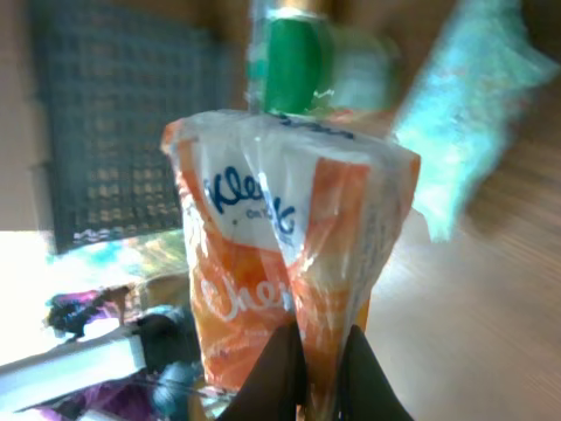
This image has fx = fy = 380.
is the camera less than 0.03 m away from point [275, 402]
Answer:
nope
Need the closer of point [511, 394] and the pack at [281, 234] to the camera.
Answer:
Between the pack at [281, 234] and point [511, 394], the nearer to the camera turns out to be the pack at [281, 234].
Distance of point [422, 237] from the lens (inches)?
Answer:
The camera is separated from point [422, 237] by 10.3 in.
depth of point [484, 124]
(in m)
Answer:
The camera sees point [484, 124] at a depth of 0.170 m.
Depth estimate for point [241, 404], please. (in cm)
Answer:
The camera sees point [241, 404] at a depth of 6.0 cm.
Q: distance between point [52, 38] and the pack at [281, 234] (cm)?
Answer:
A straight line from point [52, 38] to the pack at [281, 234] would be 59.0 cm long.
